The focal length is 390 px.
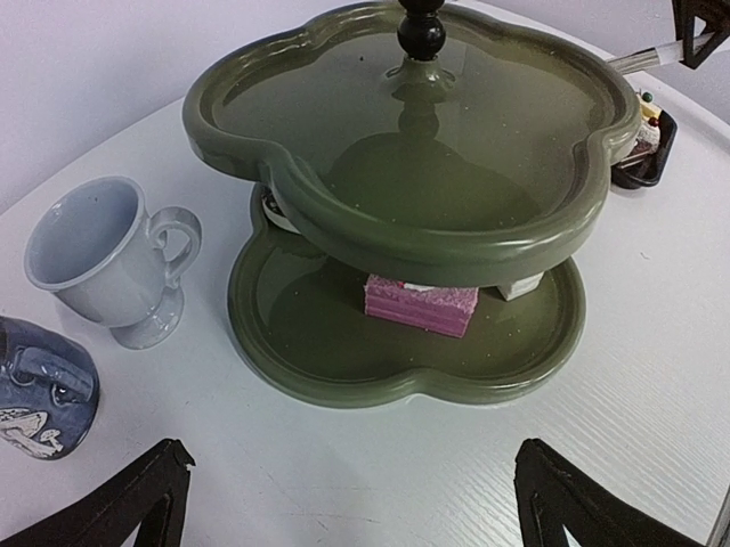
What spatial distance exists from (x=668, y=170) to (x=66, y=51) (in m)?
0.730

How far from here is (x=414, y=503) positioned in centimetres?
18.5

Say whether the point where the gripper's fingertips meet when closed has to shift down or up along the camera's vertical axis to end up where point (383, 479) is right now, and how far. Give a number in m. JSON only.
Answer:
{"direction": "down", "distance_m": 0.066}

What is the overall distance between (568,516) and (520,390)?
0.525ft

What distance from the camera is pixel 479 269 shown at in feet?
0.366

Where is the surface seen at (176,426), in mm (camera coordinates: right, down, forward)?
(-111, 100, 212)

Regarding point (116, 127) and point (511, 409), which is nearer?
point (511, 409)

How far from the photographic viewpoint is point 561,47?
0.651 ft

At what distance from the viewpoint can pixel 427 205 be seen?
0.437 feet

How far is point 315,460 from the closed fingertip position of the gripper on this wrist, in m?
0.125

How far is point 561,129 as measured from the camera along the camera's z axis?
0.523ft

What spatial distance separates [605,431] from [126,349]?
13.11 inches

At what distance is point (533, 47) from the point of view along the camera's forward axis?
0.685ft

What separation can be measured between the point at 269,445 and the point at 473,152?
0.621ft

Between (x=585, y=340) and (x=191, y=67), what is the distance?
55.3 cm

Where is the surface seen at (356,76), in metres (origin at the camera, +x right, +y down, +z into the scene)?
(0.001, -0.104, 0.196)

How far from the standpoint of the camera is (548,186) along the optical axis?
0.137 m

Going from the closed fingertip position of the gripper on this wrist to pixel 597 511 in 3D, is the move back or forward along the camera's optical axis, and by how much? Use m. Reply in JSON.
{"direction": "back", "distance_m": 0.038}

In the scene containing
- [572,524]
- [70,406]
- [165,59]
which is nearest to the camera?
[572,524]

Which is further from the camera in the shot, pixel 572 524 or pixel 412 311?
pixel 412 311

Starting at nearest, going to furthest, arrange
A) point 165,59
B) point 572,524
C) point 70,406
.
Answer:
point 572,524 < point 70,406 < point 165,59

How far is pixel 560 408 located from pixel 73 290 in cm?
29.2

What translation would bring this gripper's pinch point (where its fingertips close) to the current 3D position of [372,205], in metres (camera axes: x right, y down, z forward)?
(0.007, -0.074, 0.041)

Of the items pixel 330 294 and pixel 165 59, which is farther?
pixel 165 59

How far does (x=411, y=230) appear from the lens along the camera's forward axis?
0.376ft

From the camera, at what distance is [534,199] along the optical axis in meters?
0.133

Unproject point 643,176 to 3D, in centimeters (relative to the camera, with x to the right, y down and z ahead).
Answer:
(31.3, -9.8, 33.1)
